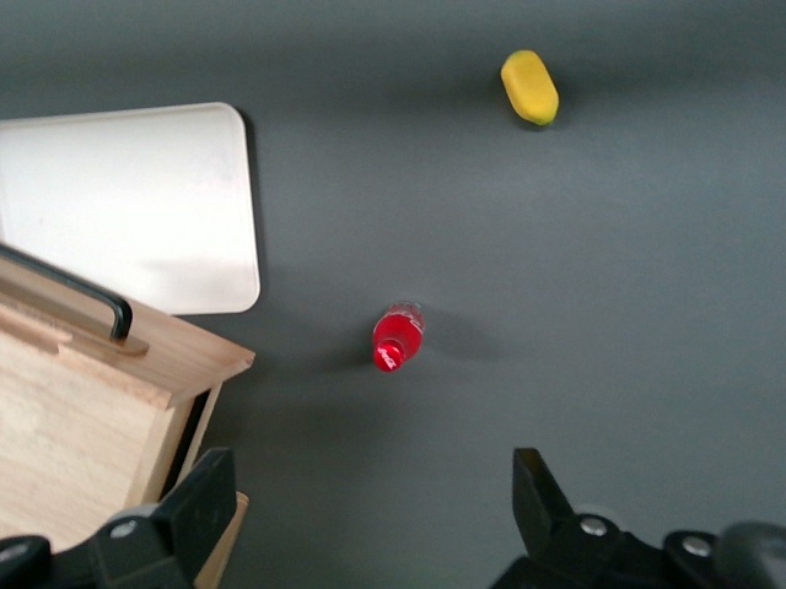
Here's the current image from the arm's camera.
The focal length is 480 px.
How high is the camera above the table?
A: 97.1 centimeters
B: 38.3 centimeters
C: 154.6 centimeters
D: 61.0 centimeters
D
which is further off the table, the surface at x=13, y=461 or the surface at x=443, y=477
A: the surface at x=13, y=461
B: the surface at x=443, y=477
A
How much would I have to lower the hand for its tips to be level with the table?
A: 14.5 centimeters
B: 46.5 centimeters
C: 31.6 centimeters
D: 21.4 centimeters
B
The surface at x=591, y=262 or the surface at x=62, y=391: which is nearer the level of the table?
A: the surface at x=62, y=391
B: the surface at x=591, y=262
B
